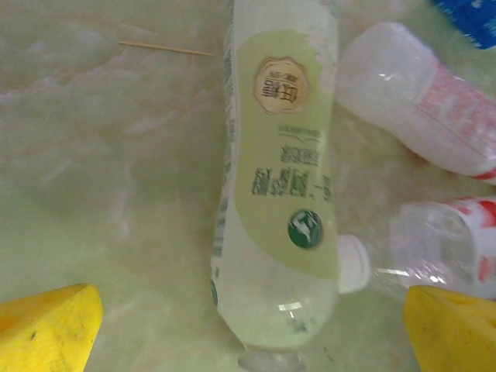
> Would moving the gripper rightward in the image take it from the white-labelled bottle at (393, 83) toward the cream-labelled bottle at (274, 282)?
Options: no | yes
no
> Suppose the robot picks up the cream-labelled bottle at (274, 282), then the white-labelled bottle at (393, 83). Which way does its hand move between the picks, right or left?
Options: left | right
right
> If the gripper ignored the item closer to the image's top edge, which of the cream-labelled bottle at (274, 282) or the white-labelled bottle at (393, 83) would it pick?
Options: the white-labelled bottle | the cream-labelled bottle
the cream-labelled bottle
